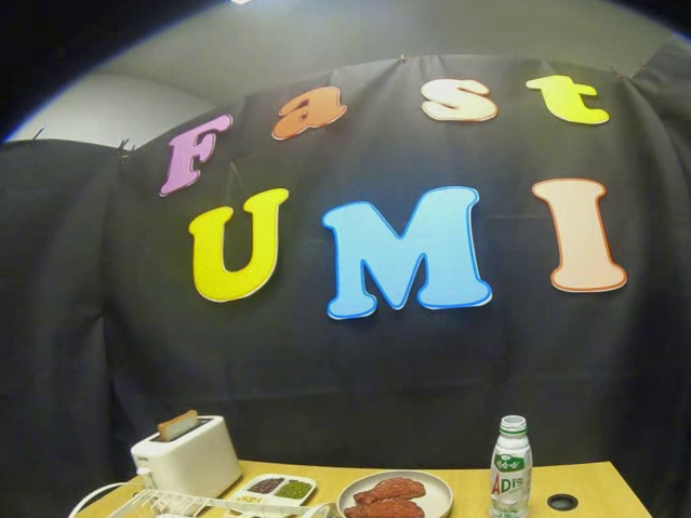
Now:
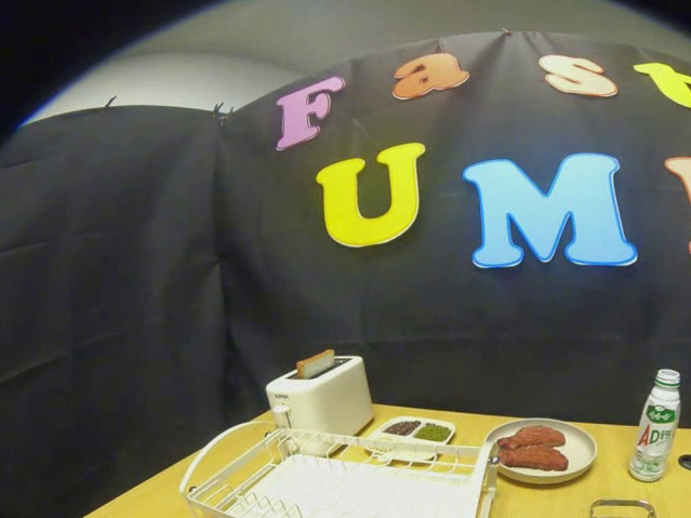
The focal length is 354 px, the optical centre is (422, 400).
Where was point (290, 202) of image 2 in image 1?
[166, 252]
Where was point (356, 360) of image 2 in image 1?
[217, 420]
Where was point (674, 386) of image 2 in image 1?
[520, 433]
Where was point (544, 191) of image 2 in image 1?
[399, 234]
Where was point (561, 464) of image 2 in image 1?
[417, 516]
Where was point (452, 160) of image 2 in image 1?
[315, 205]
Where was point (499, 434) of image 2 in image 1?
[356, 488]
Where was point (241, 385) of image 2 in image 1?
[127, 441]
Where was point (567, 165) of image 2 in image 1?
[424, 203]
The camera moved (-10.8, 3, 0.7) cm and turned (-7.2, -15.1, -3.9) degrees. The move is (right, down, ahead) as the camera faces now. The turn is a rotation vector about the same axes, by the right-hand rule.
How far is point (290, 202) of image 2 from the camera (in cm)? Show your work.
In image 1: (166, 252)
Lens distortion: too large to triangulate
Depth ≈ 81.1 cm
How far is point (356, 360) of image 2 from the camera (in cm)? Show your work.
In image 1: (217, 420)
Lens distortion: too large to triangulate
Depth ≈ 74.3 cm
